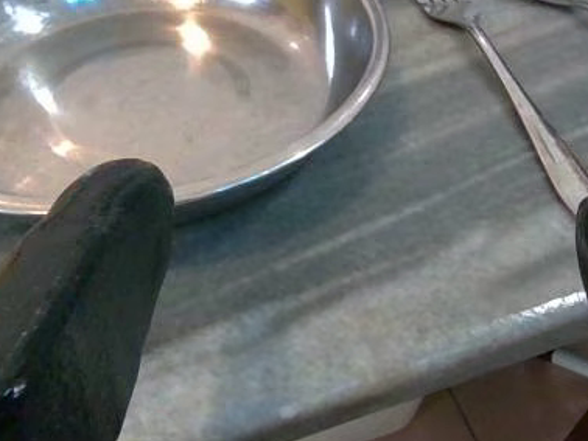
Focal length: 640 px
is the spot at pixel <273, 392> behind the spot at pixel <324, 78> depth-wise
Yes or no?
No.

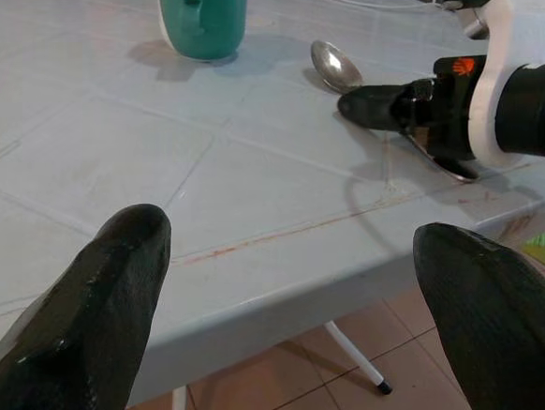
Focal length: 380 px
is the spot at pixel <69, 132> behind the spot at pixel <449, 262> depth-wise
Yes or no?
Yes.

